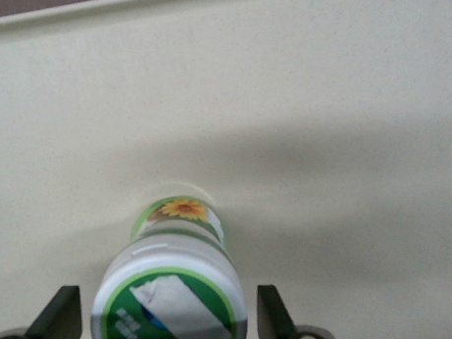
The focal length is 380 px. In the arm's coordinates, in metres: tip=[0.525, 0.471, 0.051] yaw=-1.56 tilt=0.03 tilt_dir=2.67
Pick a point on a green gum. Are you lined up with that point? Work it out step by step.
Green gum: pixel (170, 326)
Where the gripper would land: (170, 294)
Offset right in the picture ≈ 0.003 m
Offset up in the picture ≈ 0.003 m
Picture right, in the arm's axes = (cos(yaw), sin(yaw)) = (cos(-1.56), sin(-1.56)) = (0.011, -1.000)
Picture up, in the arm's axes = (-sin(yaw), cos(yaw)) = (1.000, 0.011)
Move = offset right · picture right + offset up · picture up = 0.003 · (0.011, -1.000) + 0.003 · (1.000, 0.011) = (0.003, -0.003) m
Goal = tip + move = (0.525, 0.471) + (0.003, -0.003) = (0.528, 0.468) m
Length of the move = √(0.003² + (-0.003)²) = 0.004 m
Lined up (within 0.02 m)? 0.004 < 0.02, so yes
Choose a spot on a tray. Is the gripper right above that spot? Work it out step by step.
Tray: pixel (317, 76)
Where the gripper would land: (170, 294)
Offset right in the picture ≈ 0.075 m
Offset up in the picture ≈ 0.090 m
Picture right, in the arm's axes = (cos(yaw), sin(yaw)) = (cos(-1.56), sin(-1.56)) = (0.011, -1.000)
Picture up, in the arm's axes = (-sin(yaw), cos(yaw)) = (1.000, 0.011)
Move = offset right · picture right + offset up · picture up = 0.075 · (0.011, -1.000) + 0.090 · (1.000, 0.011) = (0.091, -0.074) m
Goal = tip + move = (0.525, 0.471) + (0.091, -0.074) = (0.616, 0.397) m
Length of the move = √(0.091² + (-0.074)²) = 0.117 m
Lined up (within 0.02 m)? 0.117 ≥ 0.02, so no
